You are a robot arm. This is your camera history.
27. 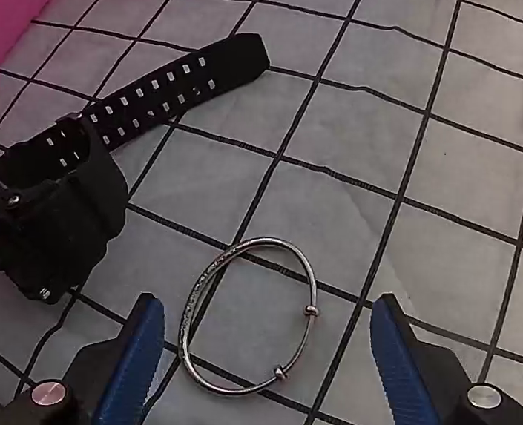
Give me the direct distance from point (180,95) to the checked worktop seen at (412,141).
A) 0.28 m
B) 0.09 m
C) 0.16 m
B)
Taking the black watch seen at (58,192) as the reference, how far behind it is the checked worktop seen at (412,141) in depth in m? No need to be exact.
0.04 m.
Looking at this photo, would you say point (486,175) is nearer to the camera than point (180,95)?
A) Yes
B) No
A)
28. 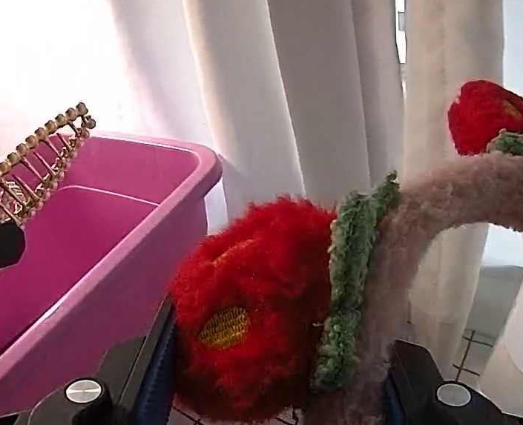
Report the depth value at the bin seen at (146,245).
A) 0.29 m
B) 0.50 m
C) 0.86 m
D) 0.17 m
A)
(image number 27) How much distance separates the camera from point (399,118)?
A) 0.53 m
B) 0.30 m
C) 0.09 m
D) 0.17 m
D)
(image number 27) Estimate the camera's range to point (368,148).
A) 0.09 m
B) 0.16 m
B)
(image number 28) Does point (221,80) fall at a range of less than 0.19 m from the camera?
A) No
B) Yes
A)
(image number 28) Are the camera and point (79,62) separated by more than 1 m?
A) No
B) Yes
A)
